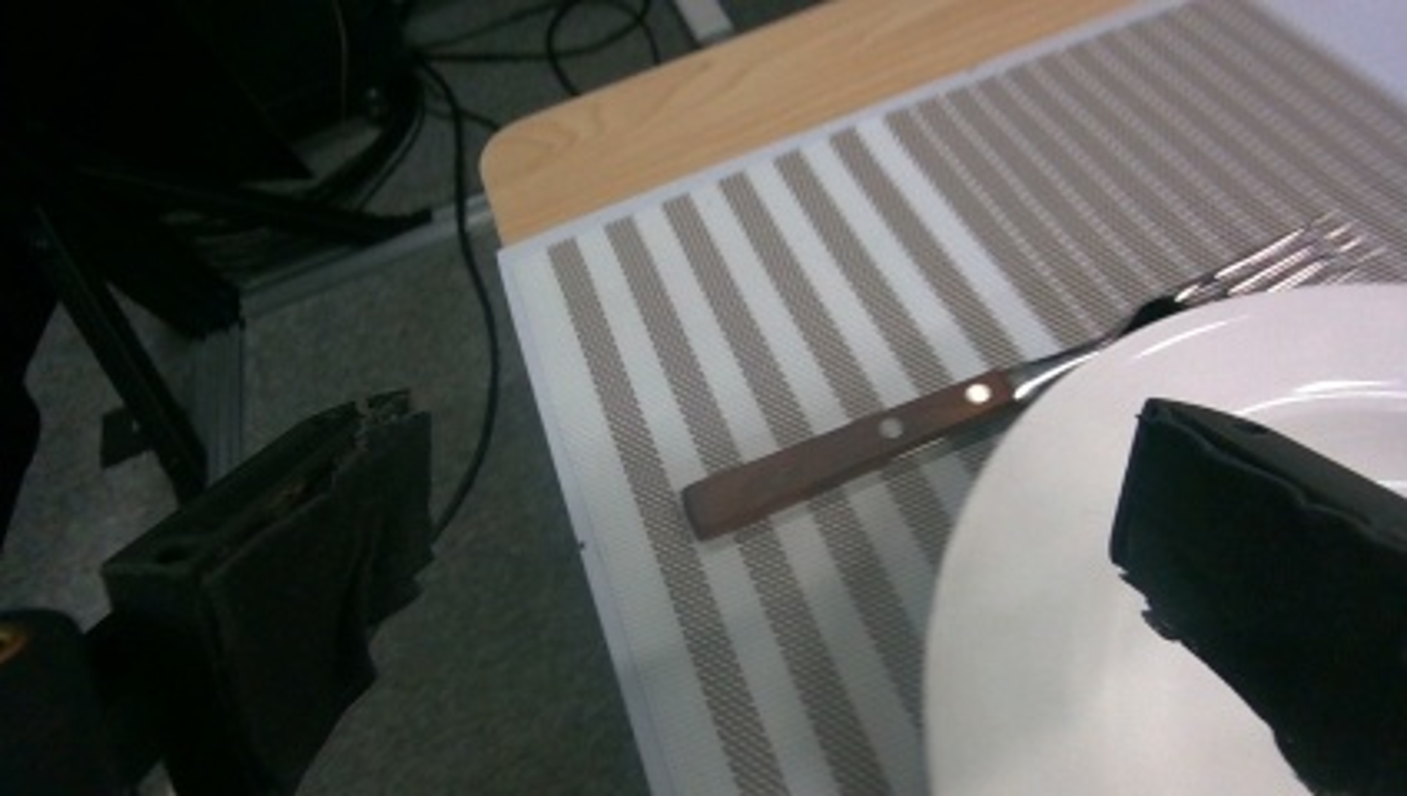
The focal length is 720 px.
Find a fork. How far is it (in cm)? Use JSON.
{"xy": [1325, 250], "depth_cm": 21.9}
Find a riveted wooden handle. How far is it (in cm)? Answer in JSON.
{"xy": [808, 469], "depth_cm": 20.0}
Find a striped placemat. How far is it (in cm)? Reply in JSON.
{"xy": [920, 247], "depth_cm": 24.3}
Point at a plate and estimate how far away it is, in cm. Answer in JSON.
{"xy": [1076, 704], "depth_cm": 14.9}
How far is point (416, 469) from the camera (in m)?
0.085
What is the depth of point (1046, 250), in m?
0.235
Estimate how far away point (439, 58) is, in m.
1.368
